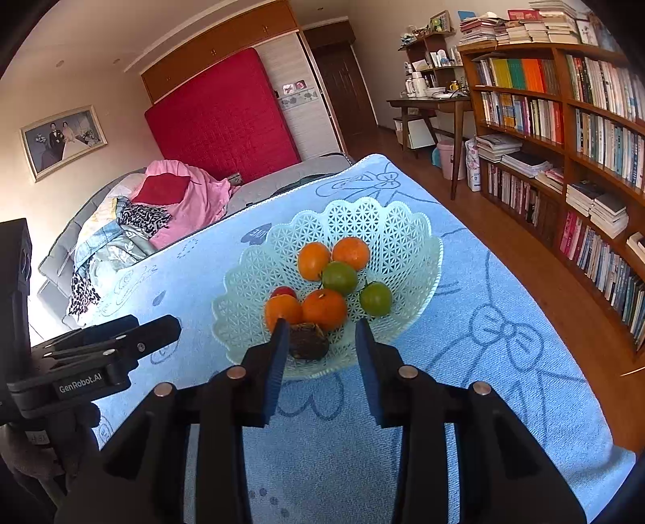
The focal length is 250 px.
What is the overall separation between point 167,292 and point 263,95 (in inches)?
114.89

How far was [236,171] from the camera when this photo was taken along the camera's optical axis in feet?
9.558

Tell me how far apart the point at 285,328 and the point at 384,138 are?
426.1 cm

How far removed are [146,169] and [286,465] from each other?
2991 mm

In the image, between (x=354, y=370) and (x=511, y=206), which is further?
(x=511, y=206)

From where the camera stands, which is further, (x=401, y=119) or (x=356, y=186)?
(x=401, y=119)

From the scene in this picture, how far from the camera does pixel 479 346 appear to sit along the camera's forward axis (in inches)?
6.24

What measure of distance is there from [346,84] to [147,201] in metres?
4.704

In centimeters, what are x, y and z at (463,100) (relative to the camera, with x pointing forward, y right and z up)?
(116.6, 95.8, 108.8)

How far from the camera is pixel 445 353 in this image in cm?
16.6

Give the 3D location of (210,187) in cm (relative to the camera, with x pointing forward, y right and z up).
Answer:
(197.4, -96.3, 68.1)

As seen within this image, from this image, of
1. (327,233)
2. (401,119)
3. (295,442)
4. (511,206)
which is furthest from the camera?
(401,119)

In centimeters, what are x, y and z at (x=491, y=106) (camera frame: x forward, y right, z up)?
(105.4, 110.1, 101.2)

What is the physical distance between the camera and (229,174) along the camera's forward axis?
2.931 metres

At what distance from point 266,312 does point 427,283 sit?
0.464 ft

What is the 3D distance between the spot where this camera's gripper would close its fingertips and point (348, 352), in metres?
0.070

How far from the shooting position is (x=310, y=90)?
2748 millimetres

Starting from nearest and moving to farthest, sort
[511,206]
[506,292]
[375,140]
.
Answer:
1. [506,292]
2. [511,206]
3. [375,140]

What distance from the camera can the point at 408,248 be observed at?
0.749ft

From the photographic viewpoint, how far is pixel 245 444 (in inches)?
6.32

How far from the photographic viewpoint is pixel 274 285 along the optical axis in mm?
283

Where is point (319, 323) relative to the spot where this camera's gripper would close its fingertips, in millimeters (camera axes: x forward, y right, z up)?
(73, -1, -13)

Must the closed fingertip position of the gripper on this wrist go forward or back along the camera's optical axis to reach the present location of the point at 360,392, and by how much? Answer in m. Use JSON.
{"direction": "forward", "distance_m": 0.036}

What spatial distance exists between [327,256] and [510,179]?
1.627m

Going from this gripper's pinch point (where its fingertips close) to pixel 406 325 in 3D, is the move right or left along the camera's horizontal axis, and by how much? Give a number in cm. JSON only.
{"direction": "right", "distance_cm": 5.4}

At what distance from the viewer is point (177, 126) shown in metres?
2.543

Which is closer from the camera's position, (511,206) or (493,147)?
(493,147)
